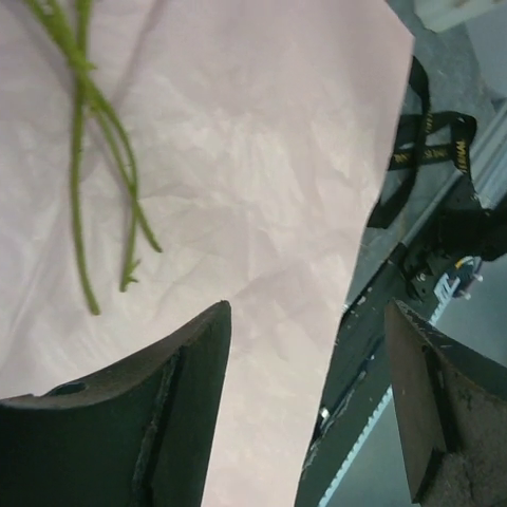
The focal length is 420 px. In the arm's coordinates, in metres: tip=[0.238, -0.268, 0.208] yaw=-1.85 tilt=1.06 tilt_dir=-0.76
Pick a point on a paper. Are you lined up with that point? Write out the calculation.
Paper: at (259, 106)
Spot straight below the gripper: (136, 282)
Error right in the image ≈ 0.102 m
Error up in the image ≈ 0.151 m
Image right, in the arm's axes = (cos(yaw), sin(yaw)) = (cos(-1.85), sin(-1.85)) = (-0.276, -0.961)
Image up, in the arm's axes = (-sin(yaw), cos(yaw)) = (0.961, -0.276)
Move = error right · image right + error up · image up = 0.102 · (-0.276, -0.961) + 0.151 · (0.961, -0.276) = (0.117, -0.140) m
New position = tip + move = (0.238, -0.268) + (0.117, -0.140) = (0.355, -0.408) m
Distance to move = √(0.117² + (-0.140)²) = 0.182 m
Lined up (within 0.02 m)? 0.182 ≥ 0.02, so no
